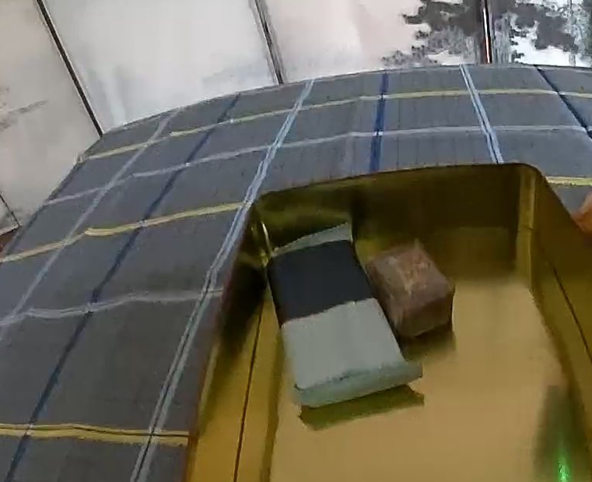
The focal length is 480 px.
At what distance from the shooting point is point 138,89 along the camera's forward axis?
47.64 inches

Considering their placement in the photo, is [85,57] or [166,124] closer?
[166,124]

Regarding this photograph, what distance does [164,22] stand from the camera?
3.610ft

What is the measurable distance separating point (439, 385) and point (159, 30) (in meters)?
1.169

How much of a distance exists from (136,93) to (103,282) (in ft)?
3.229

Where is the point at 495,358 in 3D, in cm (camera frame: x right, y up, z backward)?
(10.3, -5.6, -22.3)

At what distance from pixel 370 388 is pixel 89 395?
0.598 ft

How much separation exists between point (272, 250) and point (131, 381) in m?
0.123

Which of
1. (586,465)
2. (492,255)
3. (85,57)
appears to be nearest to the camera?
(586,465)

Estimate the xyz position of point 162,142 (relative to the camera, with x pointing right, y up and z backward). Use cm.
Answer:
(-18.0, 14.2, -63.0)

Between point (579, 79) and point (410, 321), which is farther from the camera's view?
point (579, 79)

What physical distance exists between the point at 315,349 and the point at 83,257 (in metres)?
0.292

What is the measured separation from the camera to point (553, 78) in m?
0.550

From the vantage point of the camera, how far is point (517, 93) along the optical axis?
512 millimetres

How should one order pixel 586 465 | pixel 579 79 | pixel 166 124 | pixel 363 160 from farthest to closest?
pixel 166 124 → pixel 579 79 → pixel 363 160 → pixel 586 465

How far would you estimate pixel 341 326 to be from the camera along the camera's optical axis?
24.2cm

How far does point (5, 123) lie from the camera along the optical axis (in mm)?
1267

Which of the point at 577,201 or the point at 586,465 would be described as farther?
the point at 577,201

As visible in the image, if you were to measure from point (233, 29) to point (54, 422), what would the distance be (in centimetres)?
106.4

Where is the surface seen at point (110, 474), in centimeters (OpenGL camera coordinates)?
(-10.4, -12.0, -22.2)

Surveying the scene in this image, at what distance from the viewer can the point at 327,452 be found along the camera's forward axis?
8.05 inches

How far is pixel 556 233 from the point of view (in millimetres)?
247

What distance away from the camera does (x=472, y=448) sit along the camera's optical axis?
187 millimetres
